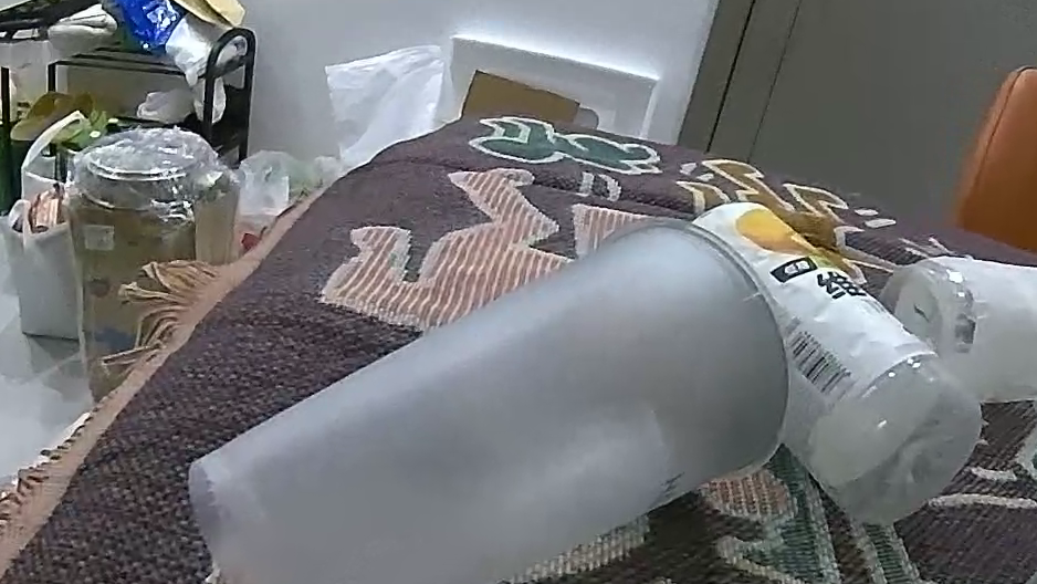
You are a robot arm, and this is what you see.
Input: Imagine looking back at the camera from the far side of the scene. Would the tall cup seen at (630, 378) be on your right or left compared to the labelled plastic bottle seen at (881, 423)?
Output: Right
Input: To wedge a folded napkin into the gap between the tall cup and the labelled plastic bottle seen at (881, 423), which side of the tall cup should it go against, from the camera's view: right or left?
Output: Right
